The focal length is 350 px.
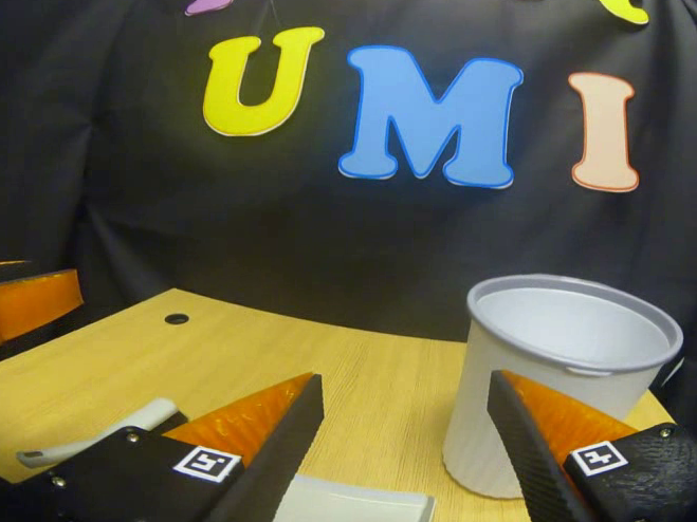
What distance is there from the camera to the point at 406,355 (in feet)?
1.776

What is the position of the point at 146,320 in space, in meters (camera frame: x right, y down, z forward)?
(-0.362, 0.115, 0.531)

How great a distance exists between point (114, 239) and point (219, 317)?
36.0 cm

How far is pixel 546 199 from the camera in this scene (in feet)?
1.635

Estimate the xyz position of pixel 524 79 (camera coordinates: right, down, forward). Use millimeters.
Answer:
(277, -348, 453)

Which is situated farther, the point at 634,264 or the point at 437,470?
the point at 634,264

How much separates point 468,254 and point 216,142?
503 mm

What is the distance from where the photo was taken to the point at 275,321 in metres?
0.610

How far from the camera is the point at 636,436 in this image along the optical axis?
58mm

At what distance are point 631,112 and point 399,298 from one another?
59.2cm

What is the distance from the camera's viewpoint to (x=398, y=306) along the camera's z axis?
0.600m

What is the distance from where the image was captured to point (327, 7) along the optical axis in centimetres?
48.1

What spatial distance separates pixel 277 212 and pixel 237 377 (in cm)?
31.5

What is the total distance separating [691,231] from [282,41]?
2.922ft

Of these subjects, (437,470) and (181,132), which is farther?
(181,132)

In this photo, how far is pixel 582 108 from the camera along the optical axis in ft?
1.457

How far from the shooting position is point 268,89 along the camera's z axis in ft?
1.763

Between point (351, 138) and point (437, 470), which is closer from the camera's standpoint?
point (437, 470)

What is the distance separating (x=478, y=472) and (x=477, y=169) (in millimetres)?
478

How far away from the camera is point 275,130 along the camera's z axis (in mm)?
552

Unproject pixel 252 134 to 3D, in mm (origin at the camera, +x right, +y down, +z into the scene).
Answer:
(-175, -248, 560)
